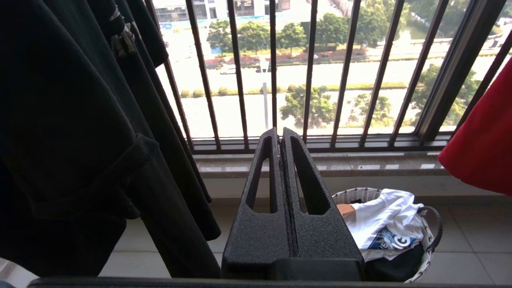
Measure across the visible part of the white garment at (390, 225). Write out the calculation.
Real span: about 18.9 cm
Edge pixels: (376, 198), (403, 251)
Span in the image = sqrt((403 - 376)^2 + (251 - 198)^2) = 59 px
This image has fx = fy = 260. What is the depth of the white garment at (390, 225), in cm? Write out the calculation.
Distance from the camera = focal length * real span / span in the image = 260 * 18.9 / 59 = 83.3 cm
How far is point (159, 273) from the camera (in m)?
1.156
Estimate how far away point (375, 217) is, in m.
0.906
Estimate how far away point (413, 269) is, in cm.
78.2
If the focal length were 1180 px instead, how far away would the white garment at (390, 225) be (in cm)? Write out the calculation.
Distance from the camera = focal length * real span / span in the image = 1180 * 18.9 / 59 = 378.0 cm
